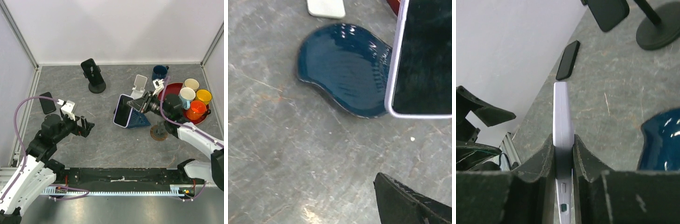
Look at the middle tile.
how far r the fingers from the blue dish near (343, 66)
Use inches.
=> 11.8 inches.
